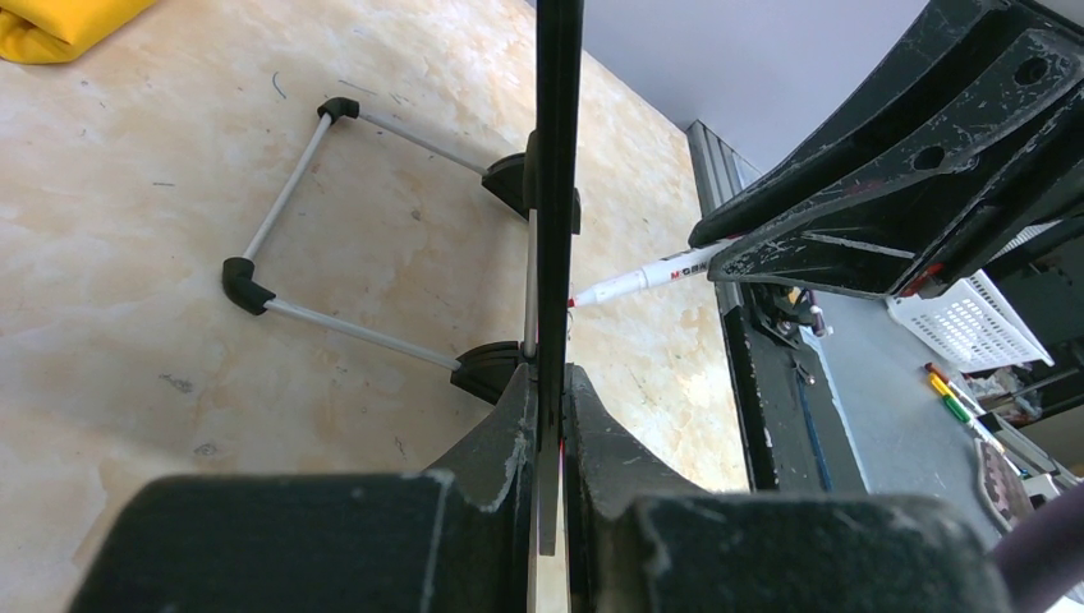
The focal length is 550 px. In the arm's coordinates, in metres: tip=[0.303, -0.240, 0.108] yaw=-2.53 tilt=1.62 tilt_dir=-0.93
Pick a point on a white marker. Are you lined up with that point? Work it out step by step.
White marker: pixel (687, 262)
Going straight down, the gripper lands at: (409, 511)
Gap right in the image ≈ 0.056 m
Gap up in the image ≈ 0.072 m
Image right, in the arm's axes = (cos(yaw), sin(yaw)) = (cos(-2.53), sin(-2.53)) = (-0.819, -0.574)
Image up, in the arm's axes = (-sin(yaw), cos(yaw)) = (0.574, -0.819)
Move = gap right × image right + gap up × image up = 0.056 × (-0.819, -0.574) + 0.072 × (0.574, -0.819) = (-0.005, -0.091) m
Goal = tip + move = (0.303, -0.240) + (-0.005, -0.091) = (0.298, -0.331) m
Distance to move = √((-0.005)² + (-0.091)²) = 0.091 m
Lined up (within 0.02 m)? 0.091 ≥ 0.02, so no
